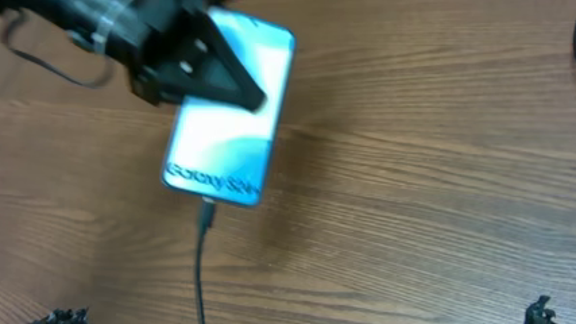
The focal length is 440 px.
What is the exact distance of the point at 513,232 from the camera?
13.68 inches

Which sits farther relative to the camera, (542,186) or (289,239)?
(289,239)

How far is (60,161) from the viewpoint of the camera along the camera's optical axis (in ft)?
2.205

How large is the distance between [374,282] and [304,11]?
1.312 ft

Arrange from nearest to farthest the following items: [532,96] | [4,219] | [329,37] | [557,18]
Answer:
[532,96] < [557,18] < [329,37] < [4,219]

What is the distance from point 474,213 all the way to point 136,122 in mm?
476

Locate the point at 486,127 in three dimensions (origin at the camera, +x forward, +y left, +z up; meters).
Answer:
(0.406, -0.188, 0.033)

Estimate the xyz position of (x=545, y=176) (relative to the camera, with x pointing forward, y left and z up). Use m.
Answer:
(0.360, -0.219, -0.012)

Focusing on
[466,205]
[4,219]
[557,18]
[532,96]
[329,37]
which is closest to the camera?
[466,205]

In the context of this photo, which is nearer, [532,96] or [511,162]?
[511,162]

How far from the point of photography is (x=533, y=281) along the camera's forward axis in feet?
1.061

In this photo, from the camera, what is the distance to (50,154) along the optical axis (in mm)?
692

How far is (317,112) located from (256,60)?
16.2 cm

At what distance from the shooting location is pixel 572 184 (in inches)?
13.66

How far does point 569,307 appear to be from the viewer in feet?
0.999

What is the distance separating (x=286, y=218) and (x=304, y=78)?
7.38 inches

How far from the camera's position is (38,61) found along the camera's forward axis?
821 mm

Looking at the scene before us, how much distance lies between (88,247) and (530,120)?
51.5cm

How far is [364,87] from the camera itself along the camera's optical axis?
1.626 feet

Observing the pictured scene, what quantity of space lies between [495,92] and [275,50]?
0.729 feet

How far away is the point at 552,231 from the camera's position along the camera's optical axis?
0.335m

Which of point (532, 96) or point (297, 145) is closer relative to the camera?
point (532, 96)

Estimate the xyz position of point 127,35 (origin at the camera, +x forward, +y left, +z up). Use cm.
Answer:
(30.6, 10.9, 8.6)
